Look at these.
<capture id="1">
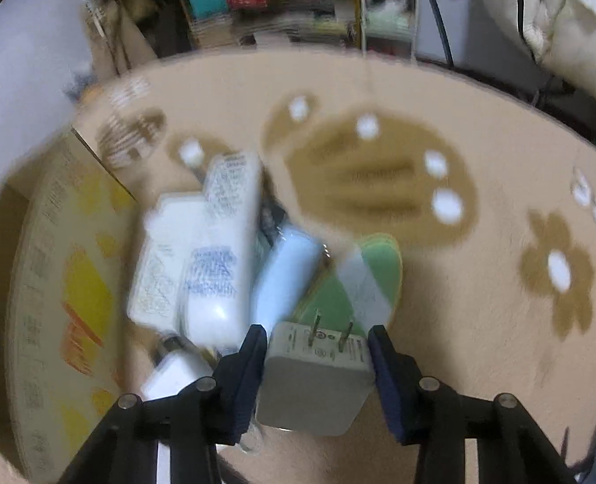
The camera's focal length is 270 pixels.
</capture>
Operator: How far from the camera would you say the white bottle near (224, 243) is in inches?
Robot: roughly 6.4 inches
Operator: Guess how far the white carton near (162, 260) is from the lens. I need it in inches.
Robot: roughly 7.6 inches
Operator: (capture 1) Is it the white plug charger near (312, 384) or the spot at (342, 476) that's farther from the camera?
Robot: the spot at (342, 476)
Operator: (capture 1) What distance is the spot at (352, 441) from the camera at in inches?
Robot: roughly 5.3 inches
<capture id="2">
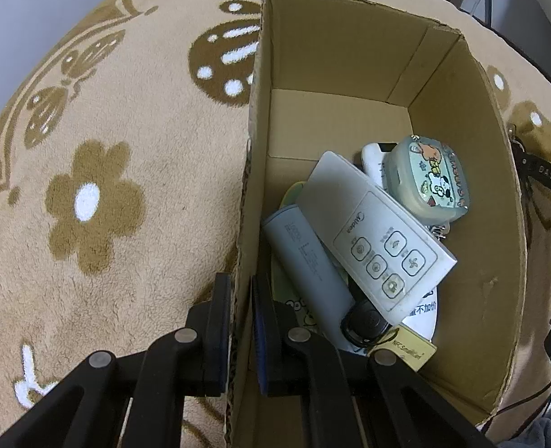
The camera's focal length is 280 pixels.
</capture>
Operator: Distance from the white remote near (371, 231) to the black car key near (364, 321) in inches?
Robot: roughly 2.1 inches
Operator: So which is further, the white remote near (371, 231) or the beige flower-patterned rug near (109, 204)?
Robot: the beige flower-patterned rug
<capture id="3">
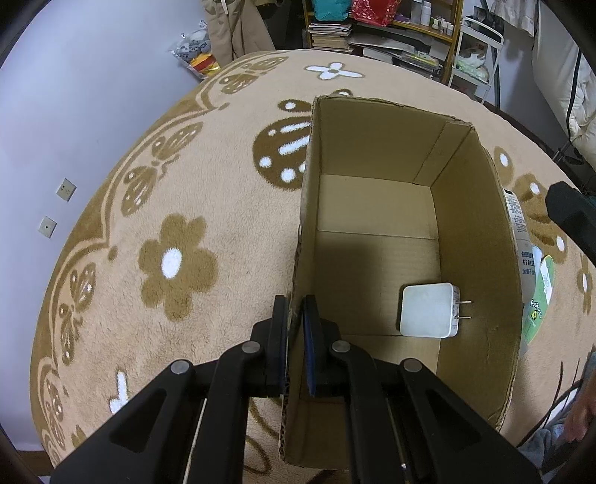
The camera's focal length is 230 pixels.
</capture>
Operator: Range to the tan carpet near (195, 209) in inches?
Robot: roughly 10.2 inches
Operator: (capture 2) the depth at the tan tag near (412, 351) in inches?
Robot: roughly 5.9 inches
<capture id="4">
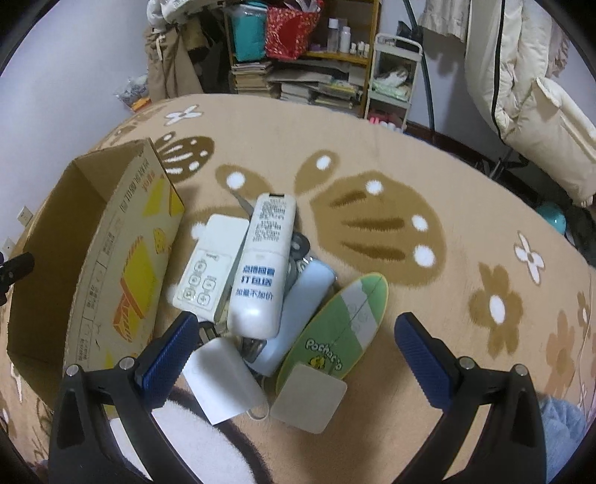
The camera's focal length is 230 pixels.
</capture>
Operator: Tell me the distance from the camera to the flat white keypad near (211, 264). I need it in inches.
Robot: roughly 8.3 inches
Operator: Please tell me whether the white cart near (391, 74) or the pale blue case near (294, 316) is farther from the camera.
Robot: the white cart
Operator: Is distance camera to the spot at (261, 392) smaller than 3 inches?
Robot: no
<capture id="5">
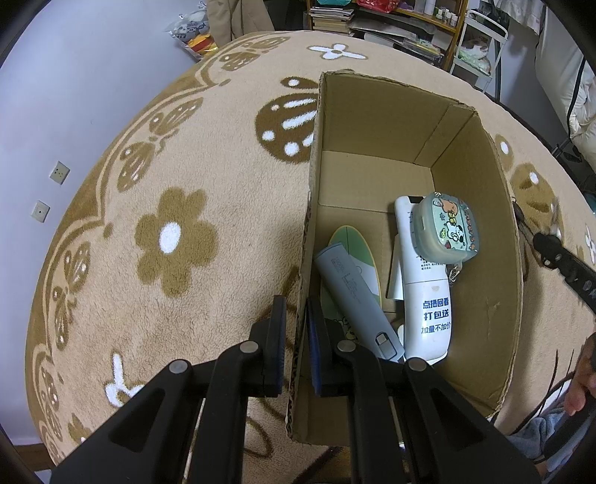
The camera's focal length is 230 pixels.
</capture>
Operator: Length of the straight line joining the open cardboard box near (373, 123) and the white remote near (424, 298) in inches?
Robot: roughly 6.3 inches
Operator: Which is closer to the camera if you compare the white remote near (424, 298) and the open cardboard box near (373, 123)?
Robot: the white remote
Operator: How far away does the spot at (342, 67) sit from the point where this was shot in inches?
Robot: roughly 11.6 inches
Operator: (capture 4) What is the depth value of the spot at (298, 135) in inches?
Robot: roughly 13.2 inches
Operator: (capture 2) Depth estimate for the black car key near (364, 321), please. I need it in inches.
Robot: roughly 6.0 inches
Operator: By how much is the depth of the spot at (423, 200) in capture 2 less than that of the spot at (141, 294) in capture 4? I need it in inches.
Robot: 1.2 inches
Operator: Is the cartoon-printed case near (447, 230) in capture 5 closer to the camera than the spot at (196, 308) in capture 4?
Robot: yes
